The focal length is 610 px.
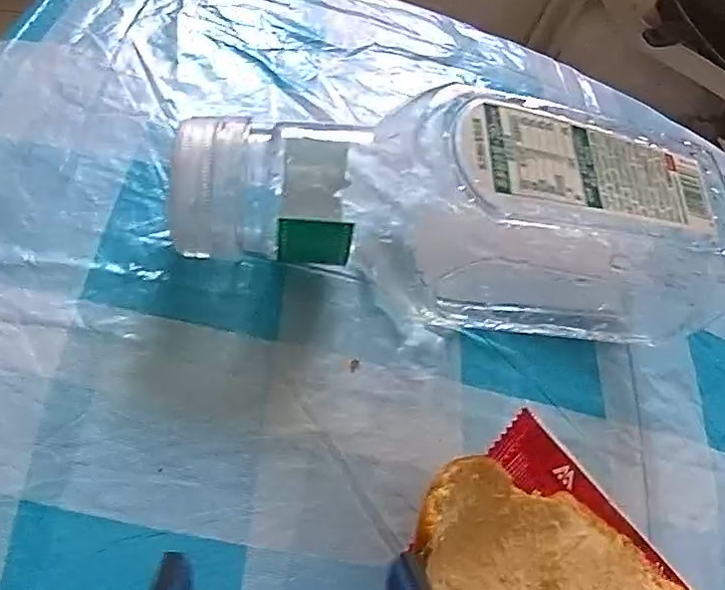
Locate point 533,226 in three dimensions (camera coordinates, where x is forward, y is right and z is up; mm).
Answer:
(144, 41, 17)

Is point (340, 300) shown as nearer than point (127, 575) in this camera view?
No

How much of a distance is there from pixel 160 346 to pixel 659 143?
0.154m

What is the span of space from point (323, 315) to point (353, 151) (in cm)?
4.9

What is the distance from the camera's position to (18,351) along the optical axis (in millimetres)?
139

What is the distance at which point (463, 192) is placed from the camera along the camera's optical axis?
0.468ft

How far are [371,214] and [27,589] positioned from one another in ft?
0.393

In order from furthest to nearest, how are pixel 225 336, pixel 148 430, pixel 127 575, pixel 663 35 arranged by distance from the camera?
pixel 663 35 → pixel 225 336 → pixel 148 430 → pixel 127 575

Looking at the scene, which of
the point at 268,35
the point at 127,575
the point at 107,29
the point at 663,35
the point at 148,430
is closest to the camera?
the point at 127,575

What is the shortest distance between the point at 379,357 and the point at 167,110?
0.379 ft

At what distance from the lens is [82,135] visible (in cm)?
18.7

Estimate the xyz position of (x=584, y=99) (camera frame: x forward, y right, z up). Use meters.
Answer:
(0.309, 0.121, 0.110)

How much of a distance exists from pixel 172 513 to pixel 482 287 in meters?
0.096

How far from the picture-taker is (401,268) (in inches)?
6.21

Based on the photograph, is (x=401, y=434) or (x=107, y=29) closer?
(x=401, y=434)

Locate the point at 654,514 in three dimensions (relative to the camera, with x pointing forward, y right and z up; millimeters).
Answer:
(176, 98, -67)

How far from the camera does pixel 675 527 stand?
0.177m

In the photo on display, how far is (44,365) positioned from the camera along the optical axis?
14.0cm

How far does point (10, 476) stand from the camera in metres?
0.121

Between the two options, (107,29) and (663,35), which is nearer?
(107,29)

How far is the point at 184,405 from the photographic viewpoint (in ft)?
0.482

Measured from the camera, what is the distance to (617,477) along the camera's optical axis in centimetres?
17.9

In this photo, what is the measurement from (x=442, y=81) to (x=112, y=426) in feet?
0.685
